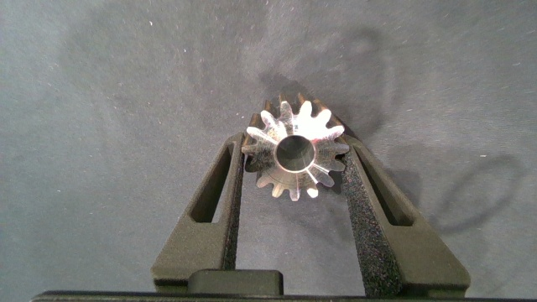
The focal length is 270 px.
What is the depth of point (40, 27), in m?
0.145
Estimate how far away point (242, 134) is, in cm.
12.3
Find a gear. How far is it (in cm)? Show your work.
Pixel: (310, 160)
Endpoints: (266, 110), (318, 181)
Apparent span = √((318 - 266)² + (181 - 110)²) = 88 px
Real span ≈ 3.7 cm
Distance = focal length · real span / apparent span = 270 · 3.7 / 88 = 11.4 cm
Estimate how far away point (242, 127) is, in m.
0.148
